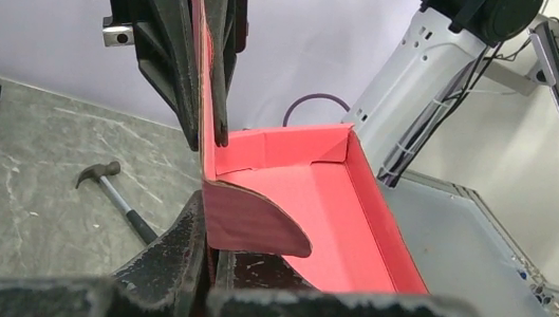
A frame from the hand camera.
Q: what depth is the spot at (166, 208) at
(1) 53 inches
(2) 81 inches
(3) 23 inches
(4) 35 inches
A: 3
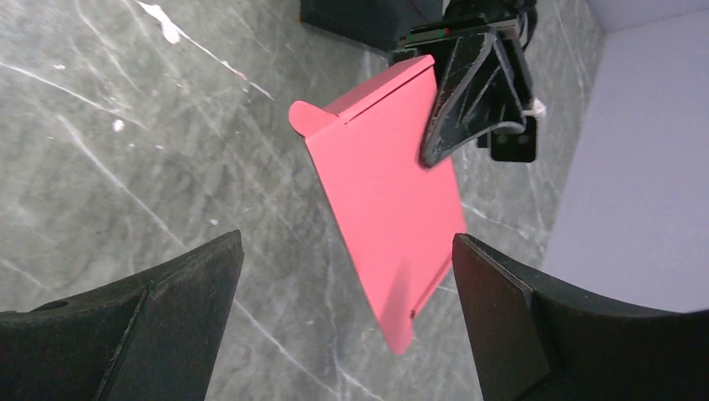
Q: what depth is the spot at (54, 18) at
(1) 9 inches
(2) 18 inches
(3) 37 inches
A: 1
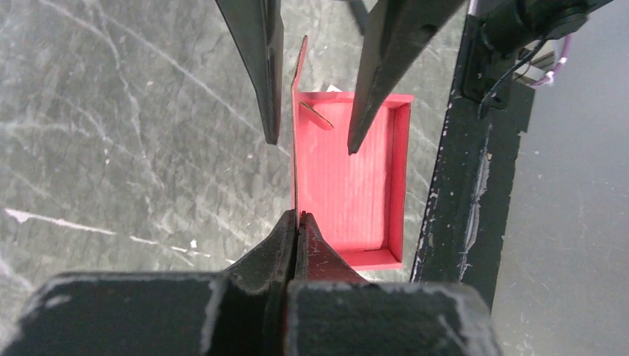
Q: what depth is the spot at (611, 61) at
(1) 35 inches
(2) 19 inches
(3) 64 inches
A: 2
